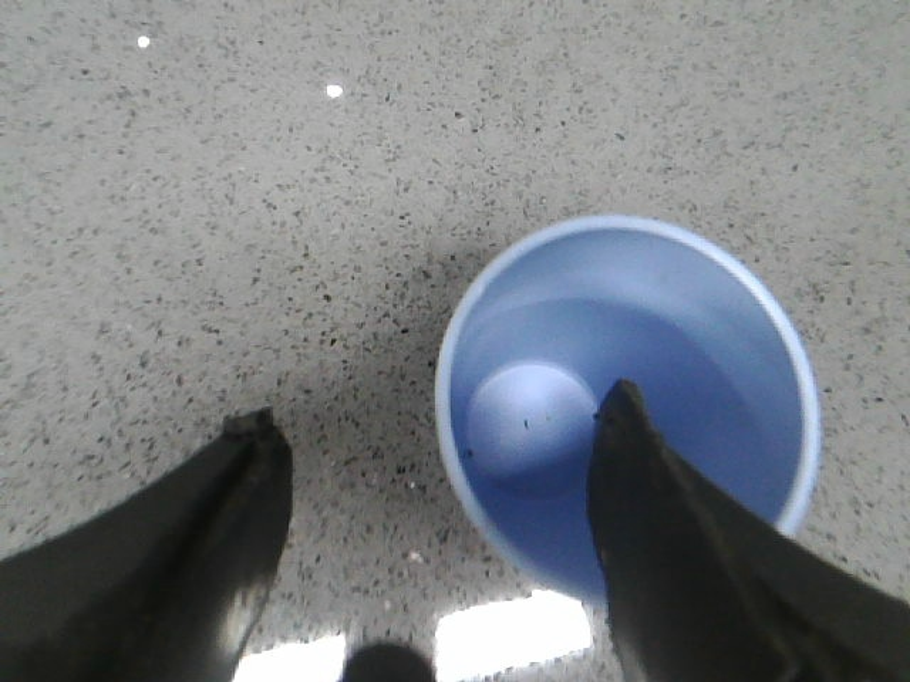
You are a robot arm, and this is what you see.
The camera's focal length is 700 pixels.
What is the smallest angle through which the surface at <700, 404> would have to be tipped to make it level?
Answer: 81°
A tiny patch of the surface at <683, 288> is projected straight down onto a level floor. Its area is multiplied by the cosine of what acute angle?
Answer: 88°
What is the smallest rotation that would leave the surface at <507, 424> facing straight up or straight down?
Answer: 1°
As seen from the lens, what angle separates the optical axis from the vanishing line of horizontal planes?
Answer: 77°
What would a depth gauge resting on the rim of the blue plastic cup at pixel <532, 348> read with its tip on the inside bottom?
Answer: 10.7 cm
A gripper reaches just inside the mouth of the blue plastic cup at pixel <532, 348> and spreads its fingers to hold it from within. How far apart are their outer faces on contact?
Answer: 7.1 cm
